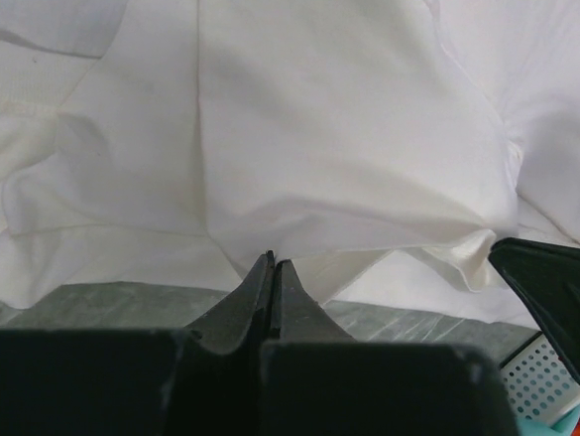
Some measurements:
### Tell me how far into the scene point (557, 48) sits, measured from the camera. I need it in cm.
Close to 24 centimetres.

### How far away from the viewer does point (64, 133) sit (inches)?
That's 6 inches.

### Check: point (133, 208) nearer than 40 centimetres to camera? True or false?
true

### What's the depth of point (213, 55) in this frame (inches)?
Roughly 6 inches from the viewpoint.

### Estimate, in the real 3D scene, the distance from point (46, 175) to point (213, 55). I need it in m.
Approximately 0.08 metres.

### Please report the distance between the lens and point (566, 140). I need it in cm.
Point (566, 140) sits about 30 centimetres away.

